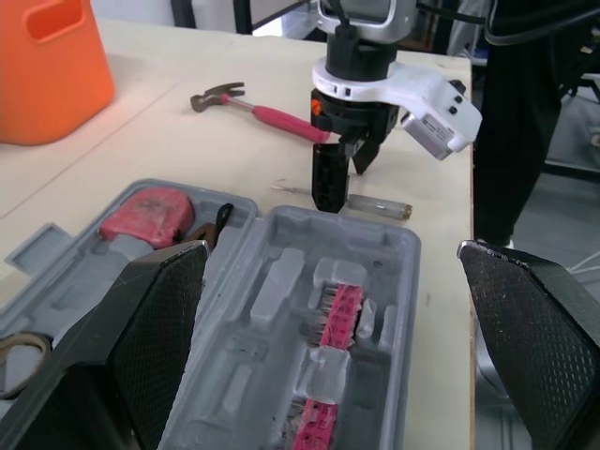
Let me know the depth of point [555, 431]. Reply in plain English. Point [555, 431] lies at roughly 6.3cm from the camera.
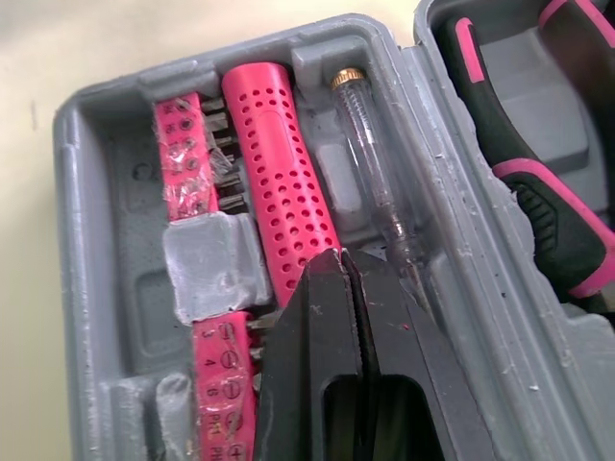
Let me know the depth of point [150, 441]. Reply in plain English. Point [150, 441] lies at roughly 10.5cm from the camera.
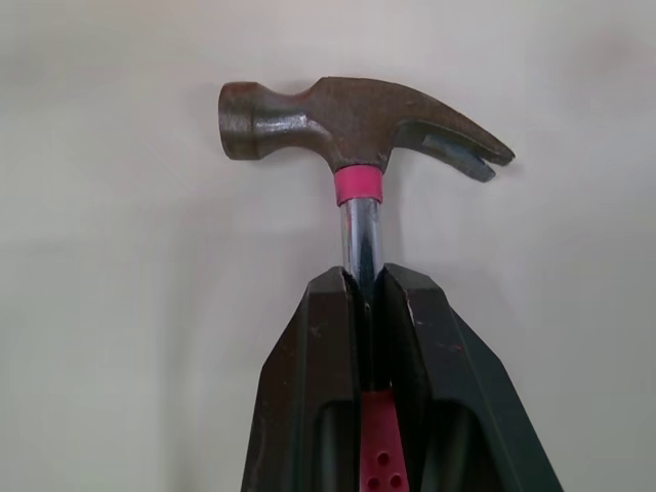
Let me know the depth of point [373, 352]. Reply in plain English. Point [373, 352] lies at roughly 8.7cm from the camera.
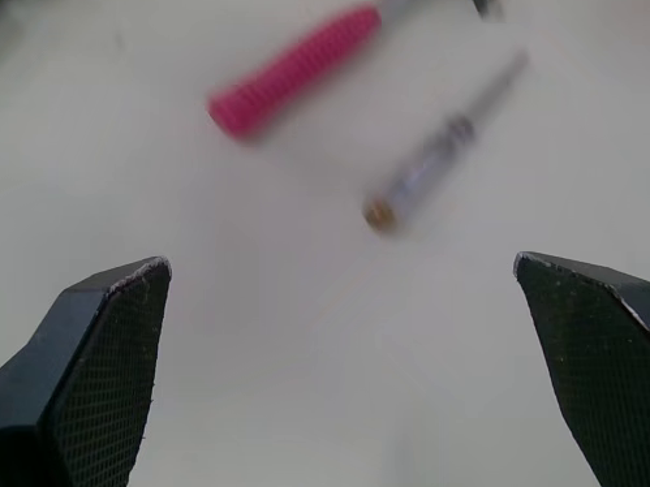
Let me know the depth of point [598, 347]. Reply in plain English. Point [598, 347] lies at roughly 7.8cm from the camera.
